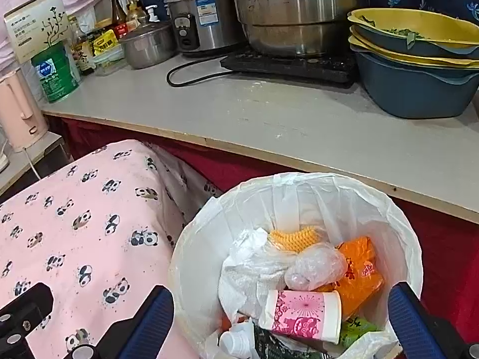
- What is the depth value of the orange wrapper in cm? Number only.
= 34.5
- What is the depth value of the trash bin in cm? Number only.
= 34.7
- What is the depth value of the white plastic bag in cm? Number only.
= 30.4
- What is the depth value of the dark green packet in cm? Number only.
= 34.8
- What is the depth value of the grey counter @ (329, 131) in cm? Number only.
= 42.7
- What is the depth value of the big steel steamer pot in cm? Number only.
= 44.5
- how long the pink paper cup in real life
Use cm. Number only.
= 8.6
